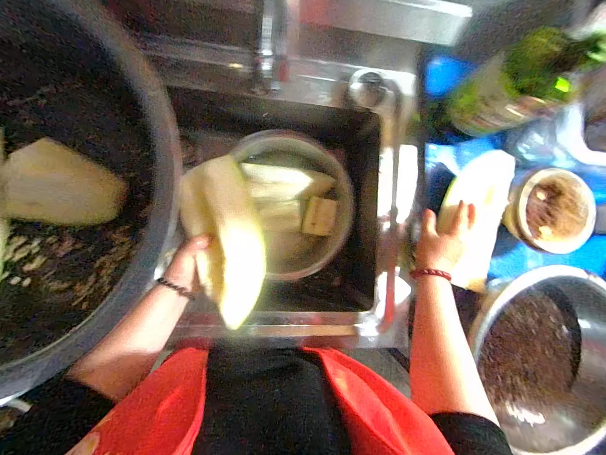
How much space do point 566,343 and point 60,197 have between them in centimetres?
95.2

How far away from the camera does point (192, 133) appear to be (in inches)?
20.63

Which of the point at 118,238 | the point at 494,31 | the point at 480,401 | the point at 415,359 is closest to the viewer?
the point at 480,401

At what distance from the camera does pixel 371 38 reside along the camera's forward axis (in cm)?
50.5

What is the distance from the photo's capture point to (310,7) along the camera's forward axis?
0.46 meters

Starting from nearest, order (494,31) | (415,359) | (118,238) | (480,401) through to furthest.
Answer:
1. (480,401)
2. (415,359)
3. (118,238)
4. (494,31)

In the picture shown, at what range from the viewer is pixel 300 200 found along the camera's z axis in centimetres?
69.5

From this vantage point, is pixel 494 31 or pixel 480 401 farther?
pixel 494 31

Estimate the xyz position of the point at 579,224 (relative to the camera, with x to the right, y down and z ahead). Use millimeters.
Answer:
(513, -6, 485)

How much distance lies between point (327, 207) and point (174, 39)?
466 mm

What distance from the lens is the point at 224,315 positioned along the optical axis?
1.238 ft

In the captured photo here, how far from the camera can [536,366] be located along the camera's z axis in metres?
0.50

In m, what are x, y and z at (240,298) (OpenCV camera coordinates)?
(-0.092, 0.106, 0.388)

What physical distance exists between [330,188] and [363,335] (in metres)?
0.36

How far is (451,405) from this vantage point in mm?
337

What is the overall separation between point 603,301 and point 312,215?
58.8 centimetres

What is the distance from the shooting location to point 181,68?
1.538 feet

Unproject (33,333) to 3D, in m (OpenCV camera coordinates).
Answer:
(-0.387, 0.153, 0.375)

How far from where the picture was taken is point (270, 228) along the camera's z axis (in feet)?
2.22

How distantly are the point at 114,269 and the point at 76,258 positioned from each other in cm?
5.8

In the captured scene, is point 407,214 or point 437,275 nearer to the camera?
point 437,275

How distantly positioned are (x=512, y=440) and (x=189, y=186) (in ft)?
2.43

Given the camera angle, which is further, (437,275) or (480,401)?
(437,275)
